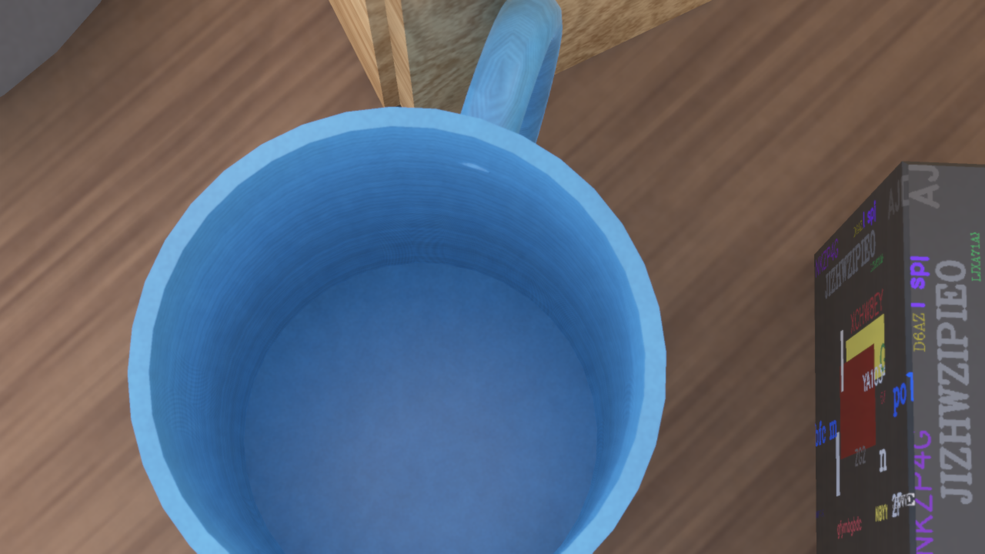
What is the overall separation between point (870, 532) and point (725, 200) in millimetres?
85

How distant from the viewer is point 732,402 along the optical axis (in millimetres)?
308

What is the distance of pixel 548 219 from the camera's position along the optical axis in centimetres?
24.3

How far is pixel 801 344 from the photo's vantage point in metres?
0.311

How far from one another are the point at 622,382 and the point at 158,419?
0.076 metres

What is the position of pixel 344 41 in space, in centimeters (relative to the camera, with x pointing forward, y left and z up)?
(32.5, 3.2, 5.1)

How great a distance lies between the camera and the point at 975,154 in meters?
0.320

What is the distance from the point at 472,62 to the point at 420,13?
0.119ft

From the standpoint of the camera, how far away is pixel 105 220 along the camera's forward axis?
0.315 m

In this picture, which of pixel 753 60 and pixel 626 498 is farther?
pixel 753 60

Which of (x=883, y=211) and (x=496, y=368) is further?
(x=496, y=368)

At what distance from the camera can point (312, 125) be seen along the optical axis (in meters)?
0.223

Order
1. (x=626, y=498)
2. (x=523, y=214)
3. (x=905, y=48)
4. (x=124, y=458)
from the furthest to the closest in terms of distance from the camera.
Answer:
(x=905, y=48) → (x=124, y=458) → (x=523, y=214) → (x=626, y=498)

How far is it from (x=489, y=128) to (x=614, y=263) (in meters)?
0.027

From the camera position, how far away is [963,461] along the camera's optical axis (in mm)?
238

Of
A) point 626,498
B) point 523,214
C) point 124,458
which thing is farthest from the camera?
point 124,458

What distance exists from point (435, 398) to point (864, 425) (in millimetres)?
86

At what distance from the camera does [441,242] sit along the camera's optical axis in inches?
11.49

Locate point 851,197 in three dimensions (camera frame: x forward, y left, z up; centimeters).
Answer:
(31.8, -7.6, 1.7)

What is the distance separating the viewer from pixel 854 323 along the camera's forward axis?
0.910 feet

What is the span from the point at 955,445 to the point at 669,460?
78mm

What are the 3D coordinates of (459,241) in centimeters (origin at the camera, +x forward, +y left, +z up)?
(28.8, 0.6, 0.7)
